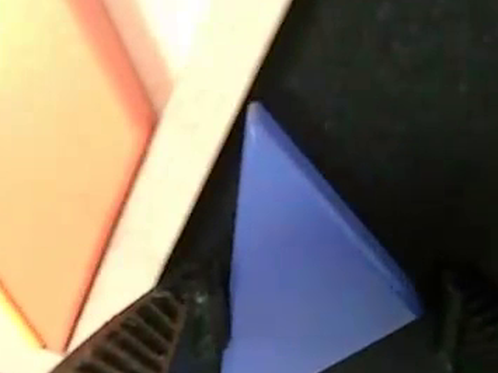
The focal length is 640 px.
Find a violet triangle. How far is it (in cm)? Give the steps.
Position in the image: (302, 272)
Edge pixels: (231, 263), (410, 281)
Apparent span = √((410 − 231)² + (281 − 263)²) = 180 px
True span ≈ 3.3 cm
Distance from the camera = focal length × true span / apparent span = 640 × 3.3 / 180 = 11.7 cm
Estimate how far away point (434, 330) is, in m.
0.119
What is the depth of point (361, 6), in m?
0.091
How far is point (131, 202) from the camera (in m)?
0.104
